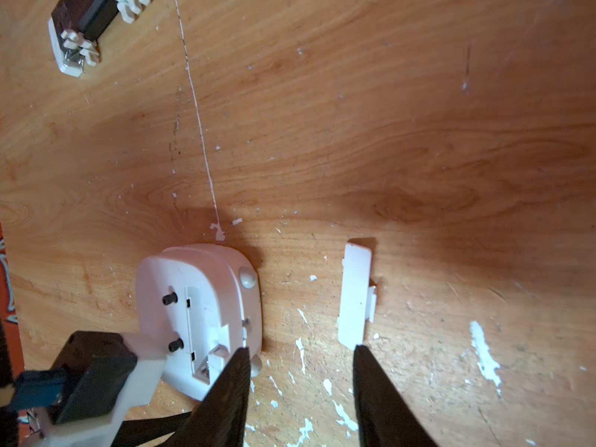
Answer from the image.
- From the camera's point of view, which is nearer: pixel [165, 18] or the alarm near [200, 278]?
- The alarm near [200, 278]
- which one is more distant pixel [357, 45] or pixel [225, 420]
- Pixel [357, 45]
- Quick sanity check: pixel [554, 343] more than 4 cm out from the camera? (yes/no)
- Yes
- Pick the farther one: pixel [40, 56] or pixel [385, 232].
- Pixel [40, 56]
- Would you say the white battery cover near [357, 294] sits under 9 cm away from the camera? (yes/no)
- No
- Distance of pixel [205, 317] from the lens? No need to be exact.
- 16 cm
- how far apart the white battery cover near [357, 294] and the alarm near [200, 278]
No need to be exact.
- 9 cm
